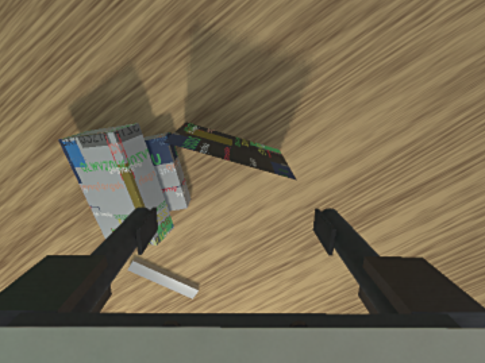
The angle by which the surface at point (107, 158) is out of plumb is 69°.
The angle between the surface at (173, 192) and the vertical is 89°.
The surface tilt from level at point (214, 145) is 90°.
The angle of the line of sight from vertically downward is 24°.
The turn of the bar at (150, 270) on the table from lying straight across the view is 33°.
